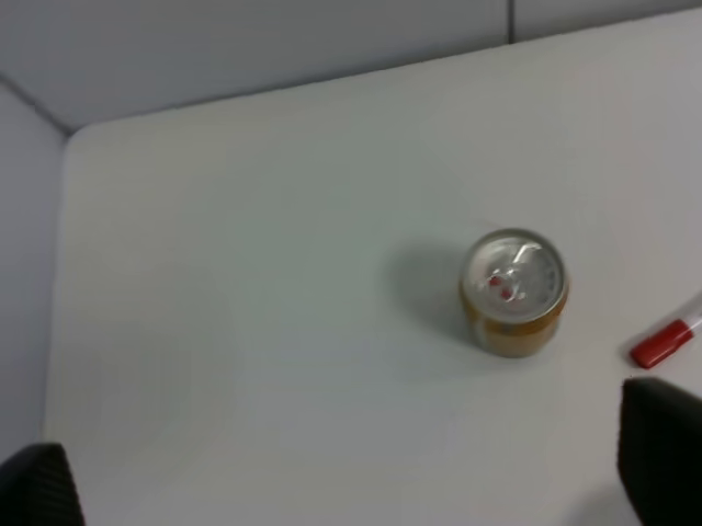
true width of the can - 6.1cm
